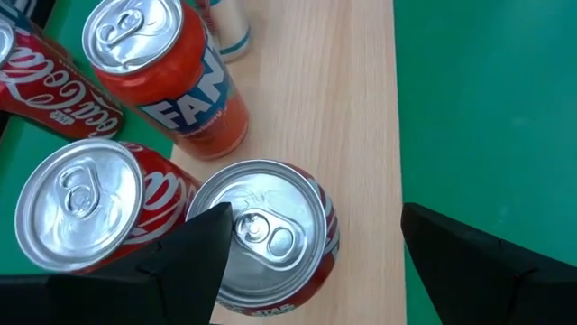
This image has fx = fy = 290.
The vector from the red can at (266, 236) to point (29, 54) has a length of 0.24 m.
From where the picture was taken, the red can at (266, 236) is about 0.11 m away.
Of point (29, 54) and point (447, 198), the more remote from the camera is point (447, 198).
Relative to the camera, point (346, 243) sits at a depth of 0.23 m.
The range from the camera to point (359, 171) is 0.24 m.
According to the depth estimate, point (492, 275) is 0.06 m from the camera.
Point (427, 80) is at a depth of 0.32 m.
